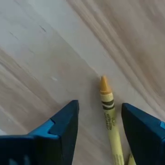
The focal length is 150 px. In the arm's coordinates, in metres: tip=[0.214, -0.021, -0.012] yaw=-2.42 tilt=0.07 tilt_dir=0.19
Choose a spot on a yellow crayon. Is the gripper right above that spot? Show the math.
Yellow crayon: pixel (108, 116)
Going straight down, the gripper lands at: (104, 108)
Gap right in the image ≈ 0.003 m
Gap up in the image ≈ -0.005 m
Image right, in the arm's axes = (cos(yaw), sin(yaw)) = (cos(-2.42), sin(-2.42)) = (-0.751, -0.661)
Image up, in the arm's axes = (-sin(yaw), cos(yaw)) = (0.661, -0.751)
Move = gap right · image right + gap up · image up = 0.003 · (-0.751, -0.661) + (-0.005) · (0.661, -0.751) = (-0.006, 0.002) m
New position = tip + move = (0.214, -0.021) + (-0.006, 0.002) = (0.208, -0.019) m
Distance to move = √((-0.006)² + 0.002²) = 0.006 m
Lined up (within 0.02 m)? 0.006 < 0.02, so yes
